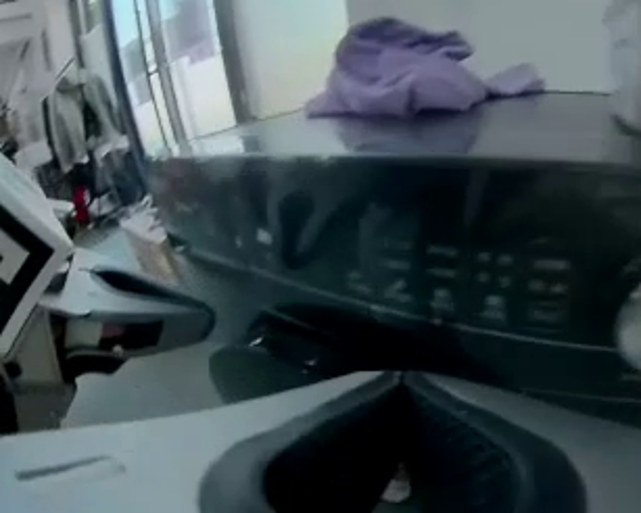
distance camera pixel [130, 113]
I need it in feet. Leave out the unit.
8.6
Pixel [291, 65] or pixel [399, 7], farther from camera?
pixel [291, 65]
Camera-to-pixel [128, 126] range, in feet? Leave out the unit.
8.8
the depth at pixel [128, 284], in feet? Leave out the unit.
0.8
